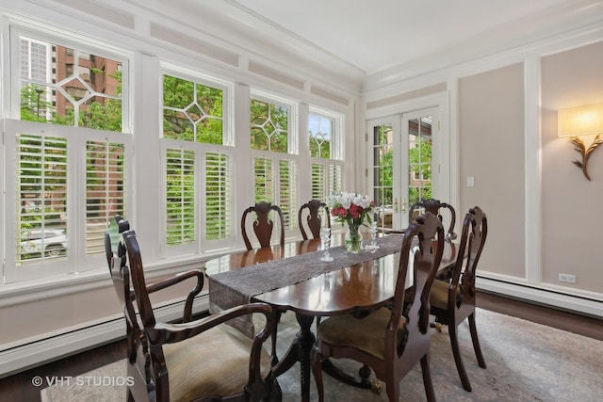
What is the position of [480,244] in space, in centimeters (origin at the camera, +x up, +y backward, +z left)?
(-29, -193, -118)

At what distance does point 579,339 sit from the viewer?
2344 mm

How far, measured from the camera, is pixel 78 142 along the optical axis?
223cm

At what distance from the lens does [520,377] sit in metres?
1.86

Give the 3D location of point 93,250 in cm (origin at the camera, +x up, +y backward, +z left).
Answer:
(-40, -233, 165)

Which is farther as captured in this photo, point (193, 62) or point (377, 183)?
point (377, 183)

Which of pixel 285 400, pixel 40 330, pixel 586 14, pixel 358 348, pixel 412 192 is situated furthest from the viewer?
pixel 412 192

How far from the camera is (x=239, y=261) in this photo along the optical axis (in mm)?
1950

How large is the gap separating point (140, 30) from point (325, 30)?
6.17 ft

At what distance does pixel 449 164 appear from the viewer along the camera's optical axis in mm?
3793

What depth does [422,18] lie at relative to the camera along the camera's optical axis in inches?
120

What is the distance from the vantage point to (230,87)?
10.5 ft

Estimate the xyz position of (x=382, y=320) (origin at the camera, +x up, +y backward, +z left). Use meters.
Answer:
(-0.63, -1.55, -0.43)

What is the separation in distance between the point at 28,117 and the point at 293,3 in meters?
2.38

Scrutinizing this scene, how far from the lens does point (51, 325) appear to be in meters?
2.13

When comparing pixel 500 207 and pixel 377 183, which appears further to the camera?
pixel 377 183

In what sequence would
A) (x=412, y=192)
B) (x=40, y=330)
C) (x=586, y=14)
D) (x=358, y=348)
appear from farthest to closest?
(x=412, y=192) → (x=586, y=14) → (x=40, y=330) → (x=358, y=348)

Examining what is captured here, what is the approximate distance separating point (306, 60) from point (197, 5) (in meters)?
1.56

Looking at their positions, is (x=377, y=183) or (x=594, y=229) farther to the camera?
(x=377, y=183)

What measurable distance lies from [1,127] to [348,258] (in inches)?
98.5

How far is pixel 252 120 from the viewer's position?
345cm

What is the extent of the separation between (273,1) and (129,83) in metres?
1.52

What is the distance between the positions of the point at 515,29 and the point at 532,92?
0.73 meters
